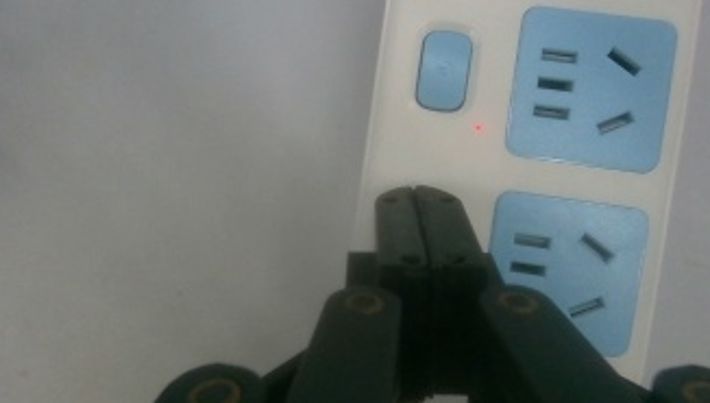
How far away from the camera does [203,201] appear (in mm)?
146

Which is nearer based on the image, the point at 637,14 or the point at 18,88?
the point at 637,14

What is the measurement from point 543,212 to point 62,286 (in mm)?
143

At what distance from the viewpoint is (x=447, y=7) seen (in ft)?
0.357

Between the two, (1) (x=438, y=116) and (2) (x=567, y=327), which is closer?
(2) (x=567, y=327)

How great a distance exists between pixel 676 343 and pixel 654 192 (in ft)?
0.188

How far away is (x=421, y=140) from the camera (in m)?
0.110

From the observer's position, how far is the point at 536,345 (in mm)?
62

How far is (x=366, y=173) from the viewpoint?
0.112m

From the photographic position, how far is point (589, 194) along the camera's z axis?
0.348ft

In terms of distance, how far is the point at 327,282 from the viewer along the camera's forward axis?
14.3 cm

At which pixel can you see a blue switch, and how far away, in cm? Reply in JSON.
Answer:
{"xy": [445, 70], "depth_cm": 10.9}

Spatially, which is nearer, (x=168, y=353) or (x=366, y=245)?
(x=366, y=245)

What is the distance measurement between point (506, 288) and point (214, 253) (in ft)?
0.320

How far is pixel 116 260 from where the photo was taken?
0.149 m

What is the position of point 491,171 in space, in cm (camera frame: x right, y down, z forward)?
(3.2, -0.7, 10.8)

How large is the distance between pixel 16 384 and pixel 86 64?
0.103 meters

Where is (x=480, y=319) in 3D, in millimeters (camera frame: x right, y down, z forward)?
(19, 18, 71)
